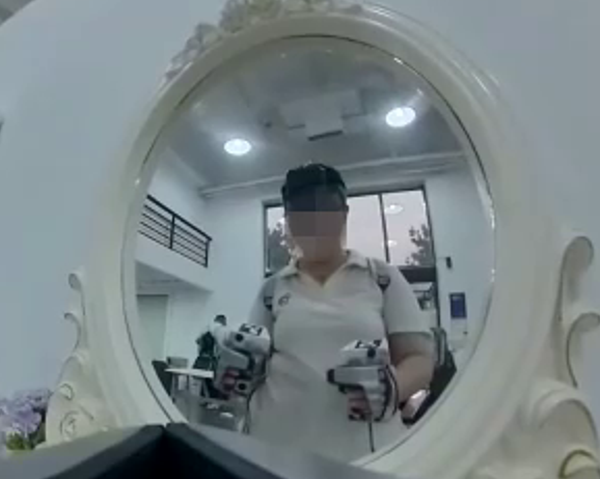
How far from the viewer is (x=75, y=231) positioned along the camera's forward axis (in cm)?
48.5

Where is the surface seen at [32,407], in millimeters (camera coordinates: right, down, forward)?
(-380, 259, 308)

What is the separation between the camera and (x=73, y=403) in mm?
300

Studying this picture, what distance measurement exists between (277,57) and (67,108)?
0.590 m

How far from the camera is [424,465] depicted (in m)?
0.230

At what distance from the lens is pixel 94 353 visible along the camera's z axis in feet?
1.049

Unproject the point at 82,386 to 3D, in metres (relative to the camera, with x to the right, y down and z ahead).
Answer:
(-0.269, 0.196, 0.310)

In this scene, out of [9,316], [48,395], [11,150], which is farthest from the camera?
[11,150]

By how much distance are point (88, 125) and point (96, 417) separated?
24.52 inches

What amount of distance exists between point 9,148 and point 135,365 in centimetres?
95.0

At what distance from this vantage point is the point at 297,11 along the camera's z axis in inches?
16.27

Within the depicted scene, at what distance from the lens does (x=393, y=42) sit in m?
0.370

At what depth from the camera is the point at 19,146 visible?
68.9 centimetres

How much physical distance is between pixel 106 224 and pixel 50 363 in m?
0.286

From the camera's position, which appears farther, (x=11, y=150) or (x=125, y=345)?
(x=11, y=150)

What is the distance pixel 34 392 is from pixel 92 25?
1102 millimetres

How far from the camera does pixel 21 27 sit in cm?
125.0

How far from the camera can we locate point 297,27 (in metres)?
0.426

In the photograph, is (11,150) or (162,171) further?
(11,150)

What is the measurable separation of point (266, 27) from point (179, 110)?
181 millimetres

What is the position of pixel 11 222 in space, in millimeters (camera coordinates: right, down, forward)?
(-719, -66, 573)

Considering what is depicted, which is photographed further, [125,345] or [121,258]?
[121,258]

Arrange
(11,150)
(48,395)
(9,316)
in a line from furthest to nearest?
(11,150) → (9,316) → (48,395)
